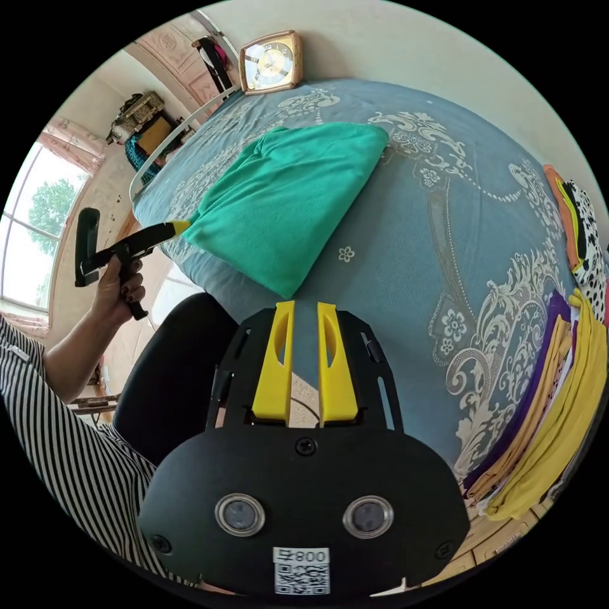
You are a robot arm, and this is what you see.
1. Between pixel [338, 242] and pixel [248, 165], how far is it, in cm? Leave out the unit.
28.3
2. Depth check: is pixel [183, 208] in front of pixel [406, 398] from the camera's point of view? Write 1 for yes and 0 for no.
0
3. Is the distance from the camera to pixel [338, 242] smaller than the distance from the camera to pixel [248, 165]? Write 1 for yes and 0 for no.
1
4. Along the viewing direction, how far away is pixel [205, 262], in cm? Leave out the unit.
31.5
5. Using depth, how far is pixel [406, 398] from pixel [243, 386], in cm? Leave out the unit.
22.3
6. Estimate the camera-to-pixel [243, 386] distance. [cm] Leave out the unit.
6.7
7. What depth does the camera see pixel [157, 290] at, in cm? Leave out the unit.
122.2
